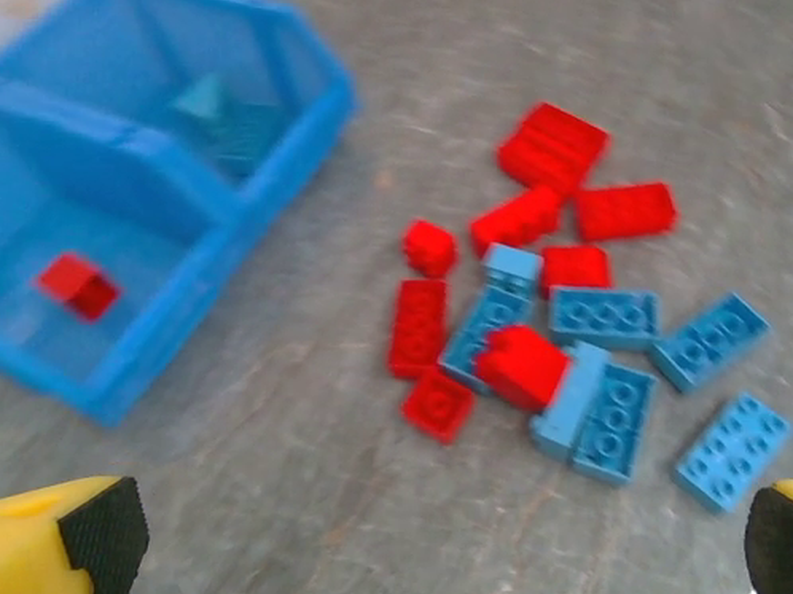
**Longest side of the red lego located at (x=617, y=211) — how long (cm)? Leave out the unit.**
7

**How long is it, the light blue lego located at (x=749, y=433) (cm)? Leave out the unit.**
6

**Planning a pinch grasp on the red lego located at (x=617, y=211): how wide is it (cm)? Leave out the unit.**
4

**Width of the small red studded plastic brick located at (x=437, y=408) please. (Unit: cm) Leave out the unit.**
4

**Checking: how far is the small red studded plastic brick located at (x=437, y=408) from the bright blue plastic bin located at (x=66, y=150) (cm)? Leave out the unit.**
32

